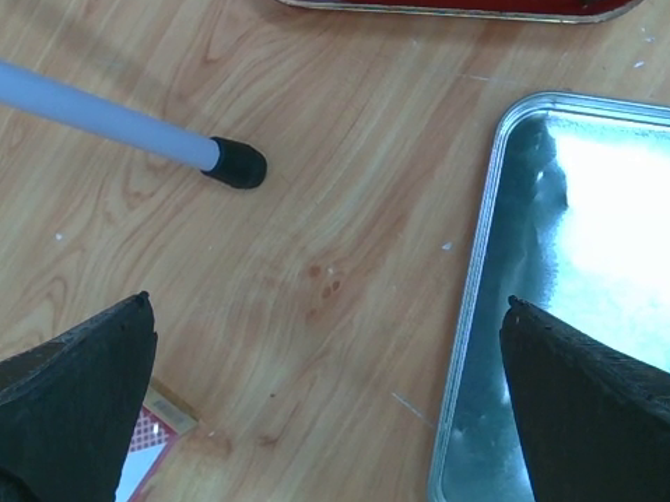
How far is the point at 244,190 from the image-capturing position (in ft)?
0.898

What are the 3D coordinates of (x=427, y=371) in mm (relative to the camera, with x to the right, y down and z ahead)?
(39, 51, 258)

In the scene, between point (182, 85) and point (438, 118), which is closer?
point (438, 118)

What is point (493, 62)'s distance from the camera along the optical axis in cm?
25.5

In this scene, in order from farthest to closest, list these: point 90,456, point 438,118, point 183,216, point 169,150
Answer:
point 183,216
point 438,118
point 169,150
point 90,456

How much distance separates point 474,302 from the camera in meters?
0.253

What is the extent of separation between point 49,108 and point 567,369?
0.571 feet

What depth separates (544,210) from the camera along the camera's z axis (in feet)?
0.814

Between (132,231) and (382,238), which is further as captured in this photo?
(132,231)

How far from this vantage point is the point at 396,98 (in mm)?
262

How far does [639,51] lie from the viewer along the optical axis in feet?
0.802

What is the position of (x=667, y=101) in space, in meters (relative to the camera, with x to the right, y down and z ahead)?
(0.135, -0.061, 0.242)

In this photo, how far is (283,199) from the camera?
270mm

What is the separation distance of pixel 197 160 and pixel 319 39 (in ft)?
0.264

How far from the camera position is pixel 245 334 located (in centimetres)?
27.2

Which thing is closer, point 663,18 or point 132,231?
point 663,18

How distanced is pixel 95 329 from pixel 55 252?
0.648 feet

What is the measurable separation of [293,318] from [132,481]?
0.098m

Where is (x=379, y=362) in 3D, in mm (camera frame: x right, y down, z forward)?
(19, 48, 261)

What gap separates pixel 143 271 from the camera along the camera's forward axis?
0.925 feet

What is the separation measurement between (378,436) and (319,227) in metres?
0.094

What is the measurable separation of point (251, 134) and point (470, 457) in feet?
0.555

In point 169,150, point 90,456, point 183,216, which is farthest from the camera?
point 183,216
